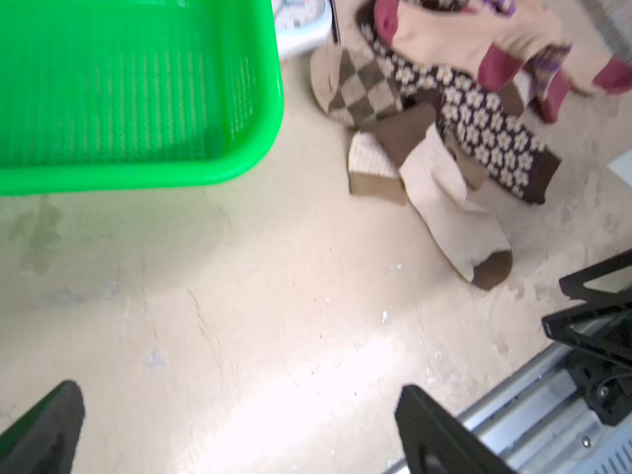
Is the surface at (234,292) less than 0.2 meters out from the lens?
No.

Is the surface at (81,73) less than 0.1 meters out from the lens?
No.

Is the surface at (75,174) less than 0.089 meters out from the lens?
No.

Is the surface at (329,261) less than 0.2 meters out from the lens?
No.

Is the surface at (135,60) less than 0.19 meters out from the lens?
No.

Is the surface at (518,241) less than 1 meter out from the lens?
Yes.

